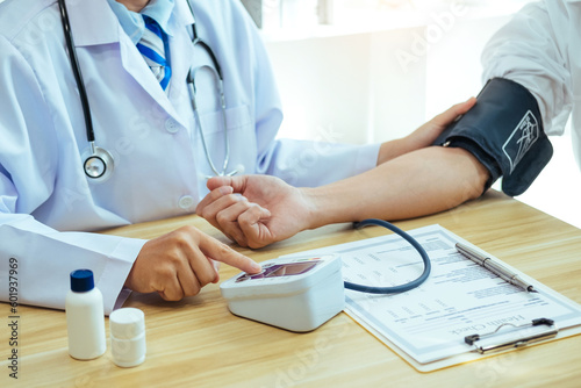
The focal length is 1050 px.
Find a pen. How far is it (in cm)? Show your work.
Pixel: (494, 267)
Opposite edges: (456, 244), (537, 292)
Size in the image = √((537 - 456)² + (292 - 244)²) = 94 px
True size ≈ 10.7 cm
Distance = focal length · true size / size in the image = 1050 · 10.7 / 94 = 119.5 cm
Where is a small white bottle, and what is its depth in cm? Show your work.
Pixel: (85, 317)
Opposite edges: (81, 270), (87, 359)
Size in the image = √((87 - 81)² + (359 - 270)²) = 89 px
True size ≈ 8.9 cm
Distance = focal length · true size / size in the image = 1050 · 8.9 / 89 = 105.0 cm
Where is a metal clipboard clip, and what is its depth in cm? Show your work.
Pixel: (513, 339)
Opposite edges: (466, 343), (557, 328)
Size in the image = √((557 - 466)² + (343 - 328)²) = 92 px
True size ≈ 9.2 cm
Distance = focal length · true size / size in the image = 1050 · 9.2 / 92 = 105.0 cm
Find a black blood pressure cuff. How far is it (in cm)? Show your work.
Pixel: (503, 135)
Opposite edges: (481, 91), (529, 185)
Size in the image = √((529 - 481)² + (185 - 91)²) = 106 px
True size ≈ 14.5 cm
Distance = focal length · true size / size in the image = 1050 · 14.5 / 106 = 143.6 cm
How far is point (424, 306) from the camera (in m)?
1.127
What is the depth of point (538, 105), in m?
1.476
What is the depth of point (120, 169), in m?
1.423
